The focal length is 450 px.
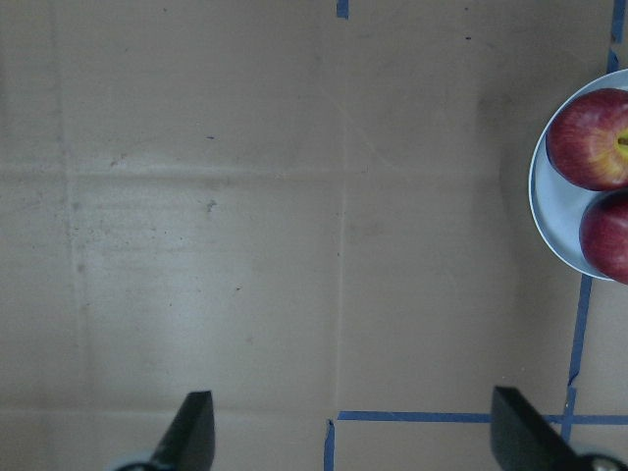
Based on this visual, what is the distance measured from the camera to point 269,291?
42.9 centimetres

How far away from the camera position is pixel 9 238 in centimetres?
42.1

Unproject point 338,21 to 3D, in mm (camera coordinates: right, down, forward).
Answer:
(15, -181, 388)

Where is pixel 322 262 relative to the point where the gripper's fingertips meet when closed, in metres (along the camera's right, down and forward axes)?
(-0.009, -0.032, 0.265)

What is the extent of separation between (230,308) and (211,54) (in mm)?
230

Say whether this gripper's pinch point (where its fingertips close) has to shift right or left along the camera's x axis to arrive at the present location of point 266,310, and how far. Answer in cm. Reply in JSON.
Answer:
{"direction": "left", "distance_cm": 6.2}

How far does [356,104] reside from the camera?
1.311 feet

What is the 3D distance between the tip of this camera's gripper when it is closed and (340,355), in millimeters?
287

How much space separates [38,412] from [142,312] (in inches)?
6.13

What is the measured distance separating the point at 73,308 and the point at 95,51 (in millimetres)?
237

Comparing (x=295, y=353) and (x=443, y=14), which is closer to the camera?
(x=443, y=14)

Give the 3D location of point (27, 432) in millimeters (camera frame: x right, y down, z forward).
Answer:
(-296, 203, 457)

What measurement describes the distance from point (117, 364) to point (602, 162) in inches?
18.12

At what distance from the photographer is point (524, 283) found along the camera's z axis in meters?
0.43

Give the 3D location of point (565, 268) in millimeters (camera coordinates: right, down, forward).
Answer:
(230, 34, 424)

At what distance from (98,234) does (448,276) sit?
329 millimetres

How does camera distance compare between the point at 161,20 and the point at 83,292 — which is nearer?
the point at 161,20

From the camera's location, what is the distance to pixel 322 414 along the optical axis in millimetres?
451

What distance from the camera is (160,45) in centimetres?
39.1

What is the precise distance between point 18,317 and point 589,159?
52.1cm

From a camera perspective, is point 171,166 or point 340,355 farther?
point 340,355

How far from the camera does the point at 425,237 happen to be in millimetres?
420

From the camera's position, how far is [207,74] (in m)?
0.40

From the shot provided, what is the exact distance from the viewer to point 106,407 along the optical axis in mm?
451

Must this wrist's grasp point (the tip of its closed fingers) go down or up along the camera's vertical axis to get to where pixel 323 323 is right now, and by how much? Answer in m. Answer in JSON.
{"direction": "down", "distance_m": 0.027}
